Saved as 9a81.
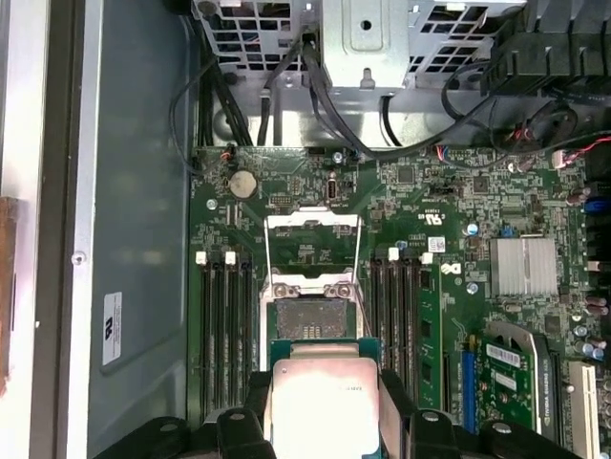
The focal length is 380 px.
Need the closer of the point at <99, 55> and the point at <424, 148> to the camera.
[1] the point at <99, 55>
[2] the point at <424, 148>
1
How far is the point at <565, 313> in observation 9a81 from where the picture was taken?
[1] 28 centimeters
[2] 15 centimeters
1
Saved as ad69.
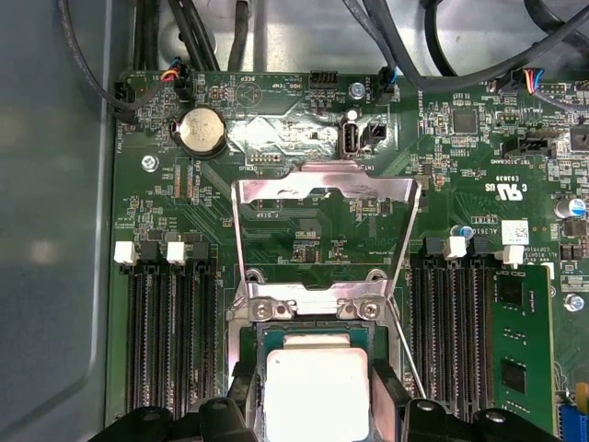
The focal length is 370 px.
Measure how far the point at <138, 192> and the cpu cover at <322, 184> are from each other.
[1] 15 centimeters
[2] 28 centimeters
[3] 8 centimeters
3
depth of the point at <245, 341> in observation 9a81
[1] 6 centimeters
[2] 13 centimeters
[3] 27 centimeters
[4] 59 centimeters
3
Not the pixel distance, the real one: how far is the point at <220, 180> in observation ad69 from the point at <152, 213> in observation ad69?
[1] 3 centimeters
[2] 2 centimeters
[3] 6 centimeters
1
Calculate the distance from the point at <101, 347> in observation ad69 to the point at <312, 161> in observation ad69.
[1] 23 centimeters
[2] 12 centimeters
2
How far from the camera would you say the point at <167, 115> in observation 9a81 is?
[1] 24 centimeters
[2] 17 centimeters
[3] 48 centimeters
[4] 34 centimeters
1
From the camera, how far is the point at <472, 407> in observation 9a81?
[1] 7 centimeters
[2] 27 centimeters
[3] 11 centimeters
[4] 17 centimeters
2
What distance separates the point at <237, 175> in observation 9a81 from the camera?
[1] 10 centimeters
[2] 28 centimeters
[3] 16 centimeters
2
